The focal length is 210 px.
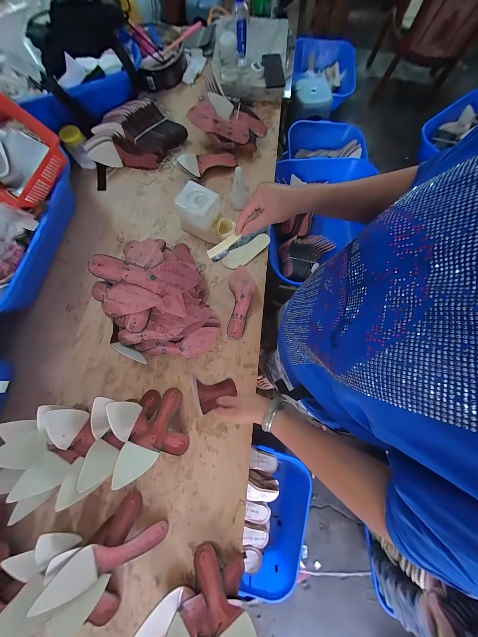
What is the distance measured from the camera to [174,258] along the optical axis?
64.9 cm

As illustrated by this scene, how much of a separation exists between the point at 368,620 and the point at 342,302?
1875 millimetres

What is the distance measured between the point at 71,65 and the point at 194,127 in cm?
37.8

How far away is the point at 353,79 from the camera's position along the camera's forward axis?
166.6 cm

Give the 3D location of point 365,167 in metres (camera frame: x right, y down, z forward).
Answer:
(0.588, -0.707, 0.996)

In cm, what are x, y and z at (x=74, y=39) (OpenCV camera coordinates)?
(-50.9, -86.5, 66.1)

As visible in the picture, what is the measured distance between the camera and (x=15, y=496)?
1.439ft

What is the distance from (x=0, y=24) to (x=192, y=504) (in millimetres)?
1568

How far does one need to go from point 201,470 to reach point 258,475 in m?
0.66

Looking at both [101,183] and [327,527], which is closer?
[101,183]

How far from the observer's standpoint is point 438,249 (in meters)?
0.18

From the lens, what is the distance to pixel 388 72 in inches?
64.23

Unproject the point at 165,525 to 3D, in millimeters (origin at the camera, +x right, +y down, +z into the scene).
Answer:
(-196, 551, 568)

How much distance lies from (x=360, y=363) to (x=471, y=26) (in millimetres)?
2755

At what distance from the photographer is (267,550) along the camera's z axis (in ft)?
3.72

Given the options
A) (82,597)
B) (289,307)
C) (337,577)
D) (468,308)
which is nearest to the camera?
(468,308)

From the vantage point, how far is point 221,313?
0.72 meters

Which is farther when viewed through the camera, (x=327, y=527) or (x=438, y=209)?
(x=327, y=527)

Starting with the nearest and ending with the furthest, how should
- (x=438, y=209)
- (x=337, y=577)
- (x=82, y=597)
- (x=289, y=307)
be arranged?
1. (x=438, y=209)
2. (x=289, y=307)
3. (x=82, y=597)
4. (x=337, y=577)

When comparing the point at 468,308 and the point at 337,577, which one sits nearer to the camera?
the point at 468,308

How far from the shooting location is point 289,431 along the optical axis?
40.3 centimetres

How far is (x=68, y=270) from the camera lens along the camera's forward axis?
73.6cm

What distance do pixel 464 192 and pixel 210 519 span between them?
0.81 meters
